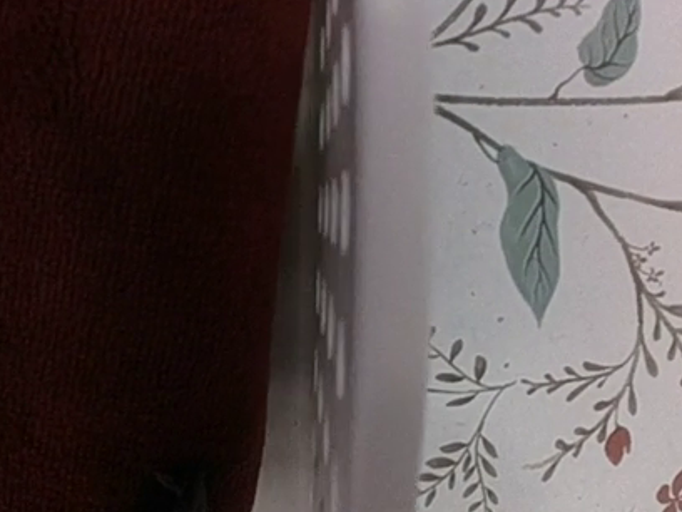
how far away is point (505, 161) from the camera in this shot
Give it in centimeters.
Depth: 12.6 centimeters.
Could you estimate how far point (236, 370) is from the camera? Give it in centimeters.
Its depth is about 10.1 centimeters.
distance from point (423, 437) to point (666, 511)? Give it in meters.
Approximately 0.080 meters.
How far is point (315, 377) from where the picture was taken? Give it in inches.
The depth is 5.1 inches.
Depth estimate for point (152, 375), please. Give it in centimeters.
It's about 9.2 centimeters away.
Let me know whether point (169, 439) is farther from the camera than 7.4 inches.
no
